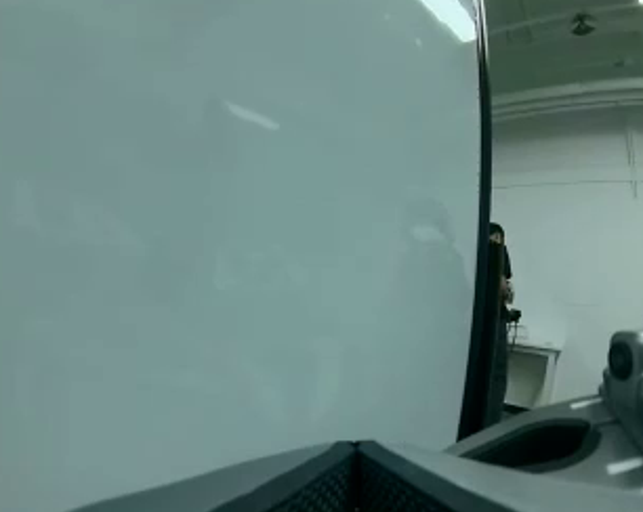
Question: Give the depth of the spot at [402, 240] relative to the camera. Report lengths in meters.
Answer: 0.219m.

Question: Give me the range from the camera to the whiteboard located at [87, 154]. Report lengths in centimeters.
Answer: 10.0cm.

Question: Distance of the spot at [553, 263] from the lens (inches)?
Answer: 93.2in.

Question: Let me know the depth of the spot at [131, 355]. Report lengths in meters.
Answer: 0.108m.

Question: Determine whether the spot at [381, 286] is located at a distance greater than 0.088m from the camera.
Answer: Yes.

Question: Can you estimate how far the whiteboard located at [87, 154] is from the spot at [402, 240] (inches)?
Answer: 7.4in.

